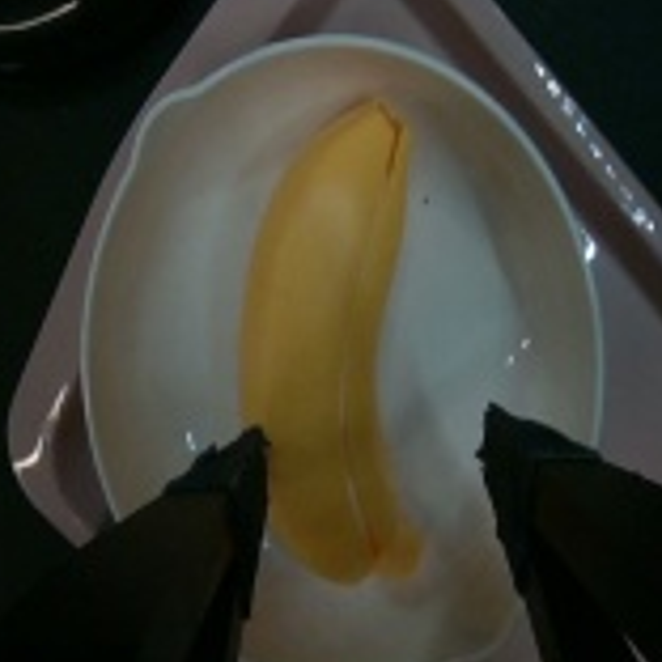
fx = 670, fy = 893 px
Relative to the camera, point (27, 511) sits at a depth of 18.0 centimetres.
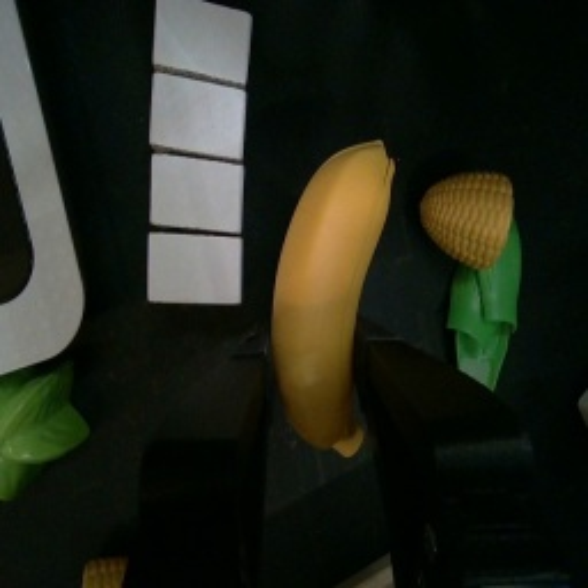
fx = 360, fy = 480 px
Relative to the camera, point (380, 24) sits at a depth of 18.8 centimetres.
